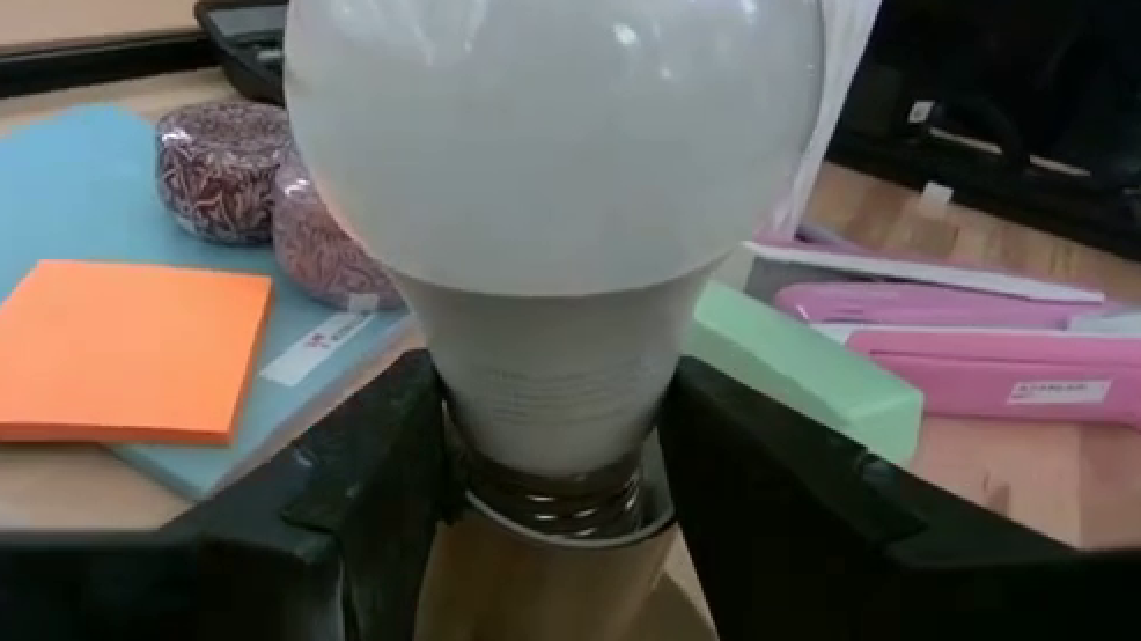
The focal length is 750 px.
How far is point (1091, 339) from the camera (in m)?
0.25
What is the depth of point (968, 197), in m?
0.45
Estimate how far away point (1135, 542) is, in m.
0.22
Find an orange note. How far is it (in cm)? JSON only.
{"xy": [109, 357], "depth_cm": 20.7}
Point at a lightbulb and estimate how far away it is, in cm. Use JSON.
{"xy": [556, 17], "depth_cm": 6.2}
